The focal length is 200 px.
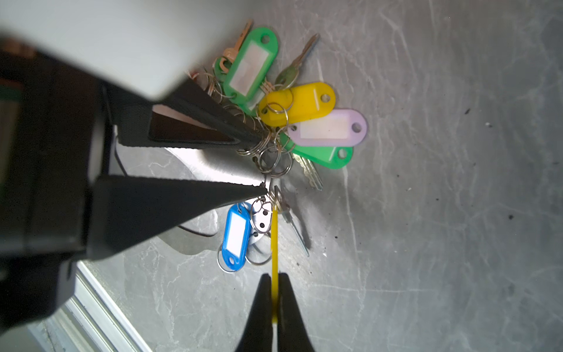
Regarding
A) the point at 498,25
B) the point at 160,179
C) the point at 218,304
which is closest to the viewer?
the point at 160,179

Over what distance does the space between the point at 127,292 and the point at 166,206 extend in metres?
0.193

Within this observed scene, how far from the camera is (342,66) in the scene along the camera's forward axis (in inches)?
4.90

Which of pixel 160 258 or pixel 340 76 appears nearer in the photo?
pixel 340 76

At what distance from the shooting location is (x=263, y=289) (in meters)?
0.080

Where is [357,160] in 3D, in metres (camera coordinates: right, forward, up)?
(0.055, 0.130, 0.006)

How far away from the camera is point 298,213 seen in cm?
14.4

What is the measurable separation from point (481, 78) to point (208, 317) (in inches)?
9.96

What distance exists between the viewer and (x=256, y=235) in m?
0.153

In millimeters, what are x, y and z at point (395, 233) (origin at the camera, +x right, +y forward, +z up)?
(80, 132, -39)

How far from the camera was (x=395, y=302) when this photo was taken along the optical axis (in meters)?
0.138

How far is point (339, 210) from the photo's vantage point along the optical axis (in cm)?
13.7

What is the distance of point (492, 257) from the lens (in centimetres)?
12.1

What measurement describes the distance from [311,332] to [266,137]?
0.146 meters

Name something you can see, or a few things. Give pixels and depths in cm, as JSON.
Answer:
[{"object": "blue tag", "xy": [235, 232], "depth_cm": 15.2}]

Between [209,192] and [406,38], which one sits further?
[406,38]

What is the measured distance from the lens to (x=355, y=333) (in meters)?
0.148

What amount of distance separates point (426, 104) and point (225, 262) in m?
0.173
